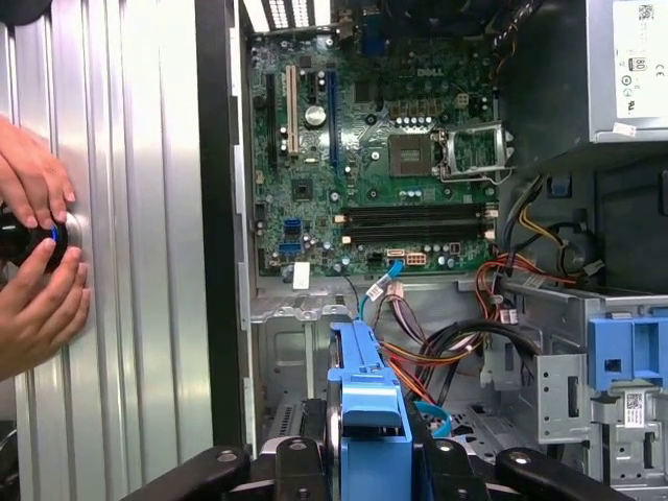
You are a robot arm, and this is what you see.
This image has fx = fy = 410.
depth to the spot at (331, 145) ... 41.0 centimeters
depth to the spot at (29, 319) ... 39.1 centimeters
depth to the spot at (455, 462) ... 10.2 centimeters
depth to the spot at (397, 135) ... 41.3 centimeters
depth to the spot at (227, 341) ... 26.3 centimeters
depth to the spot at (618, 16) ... 27.4 centimeters
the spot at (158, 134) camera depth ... 43.3 centimeters
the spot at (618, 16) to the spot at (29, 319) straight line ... 54.3 centimeters
